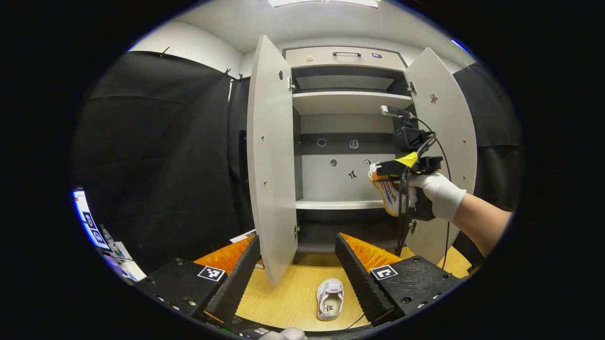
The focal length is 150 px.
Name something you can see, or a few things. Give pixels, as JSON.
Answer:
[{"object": "handle", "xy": [347, 53]}, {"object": "cable", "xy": [401, 208]}]

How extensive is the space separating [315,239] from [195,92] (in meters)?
1.119

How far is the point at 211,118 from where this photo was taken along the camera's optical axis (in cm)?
78.1

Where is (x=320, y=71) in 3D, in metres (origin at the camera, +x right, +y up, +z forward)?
(0.070, 0.440, 0.455)

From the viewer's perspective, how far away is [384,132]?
635 mm

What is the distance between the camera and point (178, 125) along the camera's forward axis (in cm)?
58.4

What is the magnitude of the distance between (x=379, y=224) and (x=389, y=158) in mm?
359

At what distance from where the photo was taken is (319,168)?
0.716 meters

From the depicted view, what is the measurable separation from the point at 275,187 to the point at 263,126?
147mm

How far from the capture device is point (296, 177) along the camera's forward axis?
1.941ft

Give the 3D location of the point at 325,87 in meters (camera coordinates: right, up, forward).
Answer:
(0.116, 0.473, 0.632)

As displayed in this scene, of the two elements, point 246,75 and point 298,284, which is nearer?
point 298,284

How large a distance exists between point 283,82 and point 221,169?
739 millimetres

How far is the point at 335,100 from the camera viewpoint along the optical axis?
485mm

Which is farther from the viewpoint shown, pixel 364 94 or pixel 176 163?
pixel 176 163

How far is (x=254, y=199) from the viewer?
241 millimetres

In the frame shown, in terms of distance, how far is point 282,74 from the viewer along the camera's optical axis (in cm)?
34.4

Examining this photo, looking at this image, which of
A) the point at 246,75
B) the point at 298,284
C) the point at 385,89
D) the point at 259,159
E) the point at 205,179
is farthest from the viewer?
the point at 246,75
